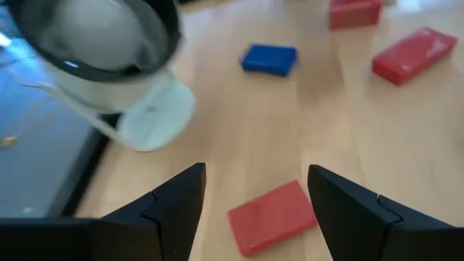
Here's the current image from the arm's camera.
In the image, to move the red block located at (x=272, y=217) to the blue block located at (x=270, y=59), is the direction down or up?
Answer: up
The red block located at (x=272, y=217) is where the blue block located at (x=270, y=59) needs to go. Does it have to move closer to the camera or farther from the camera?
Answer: closer
